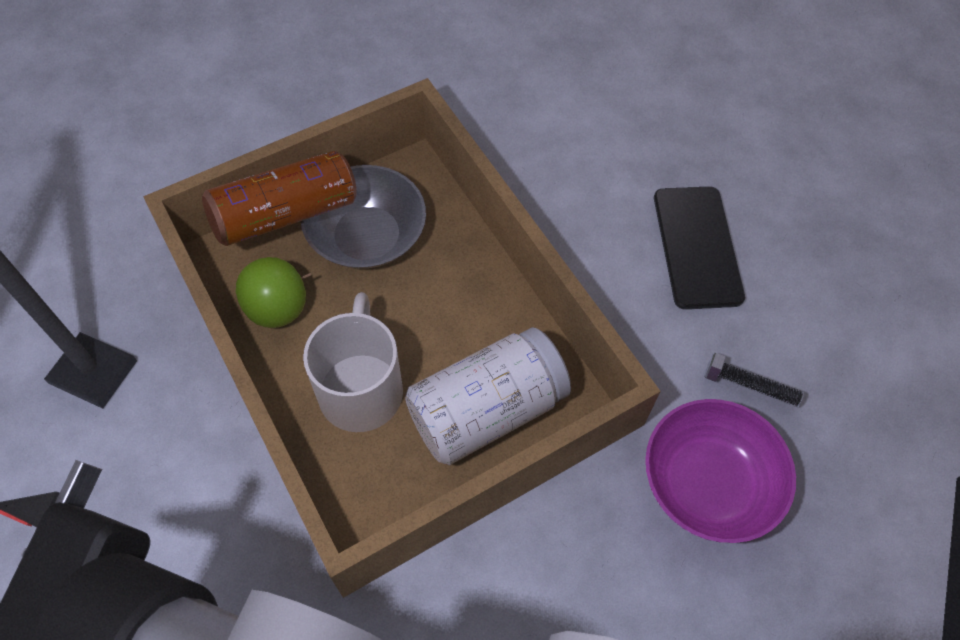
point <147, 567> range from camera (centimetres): 40
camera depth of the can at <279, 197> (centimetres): 78
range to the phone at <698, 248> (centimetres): 86
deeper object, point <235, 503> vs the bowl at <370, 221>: bowl at <370, 221>
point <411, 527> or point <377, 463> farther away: point <377, 463>
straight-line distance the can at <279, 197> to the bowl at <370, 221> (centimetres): 12
